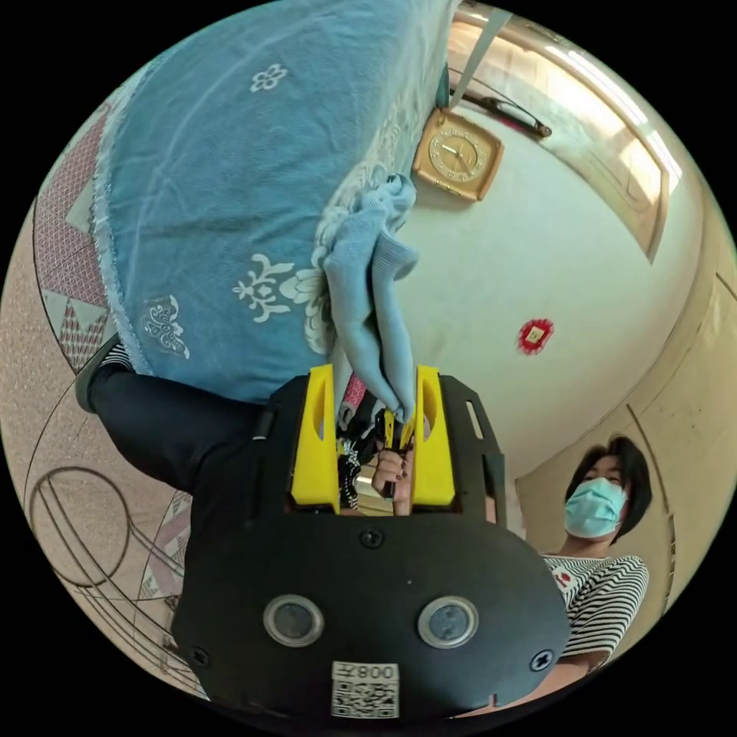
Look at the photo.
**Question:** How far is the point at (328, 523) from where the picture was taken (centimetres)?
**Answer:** 5.0

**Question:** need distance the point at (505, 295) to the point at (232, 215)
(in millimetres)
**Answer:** 1592

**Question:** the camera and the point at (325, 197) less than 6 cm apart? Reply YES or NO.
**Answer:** NO

